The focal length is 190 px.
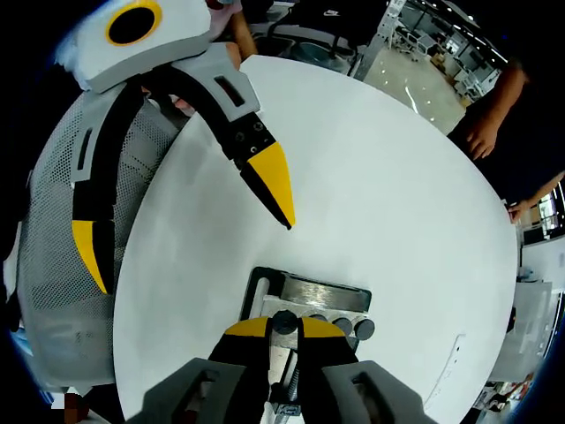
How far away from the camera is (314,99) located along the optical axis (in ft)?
0.83

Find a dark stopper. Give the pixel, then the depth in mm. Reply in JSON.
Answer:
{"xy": [284, 322], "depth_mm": 115}

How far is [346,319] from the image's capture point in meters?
0.12

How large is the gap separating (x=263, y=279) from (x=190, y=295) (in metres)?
0.09

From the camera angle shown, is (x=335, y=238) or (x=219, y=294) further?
(x=335, y=238)

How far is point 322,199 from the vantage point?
214 millimetres

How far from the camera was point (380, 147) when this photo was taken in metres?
0.24

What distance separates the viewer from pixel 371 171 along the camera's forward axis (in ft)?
0.76

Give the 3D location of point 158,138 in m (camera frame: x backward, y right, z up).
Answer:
(-0.194, -0.175, 0.120)

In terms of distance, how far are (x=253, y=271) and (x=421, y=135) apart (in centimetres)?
39.5

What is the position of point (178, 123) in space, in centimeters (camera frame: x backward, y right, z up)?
(-21.6, -15.8, 15.2)

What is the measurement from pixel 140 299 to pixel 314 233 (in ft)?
0.75

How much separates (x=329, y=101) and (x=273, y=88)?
96mm

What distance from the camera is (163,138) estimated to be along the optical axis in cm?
20.2

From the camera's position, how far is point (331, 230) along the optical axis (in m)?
0.21

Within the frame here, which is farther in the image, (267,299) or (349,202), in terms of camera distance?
(349,202)

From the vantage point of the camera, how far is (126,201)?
0.18 m
